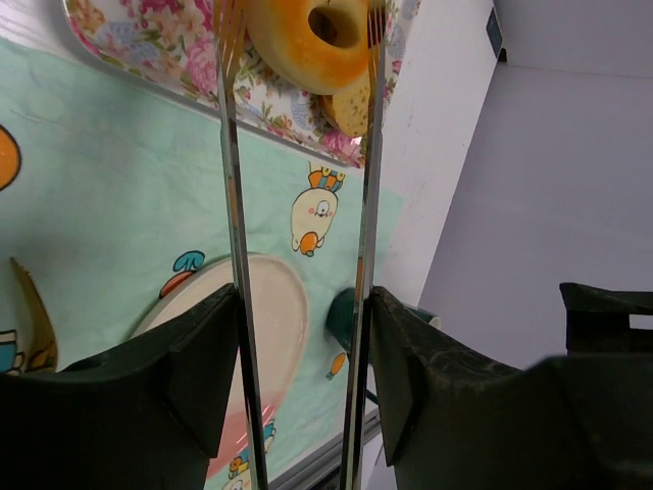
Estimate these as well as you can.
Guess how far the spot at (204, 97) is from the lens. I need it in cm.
23.2 centimeters
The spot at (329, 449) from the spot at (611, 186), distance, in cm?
63.4 centimeters
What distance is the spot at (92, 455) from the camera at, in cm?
5.8 centimeters
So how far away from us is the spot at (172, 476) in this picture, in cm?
8.3 centimeters
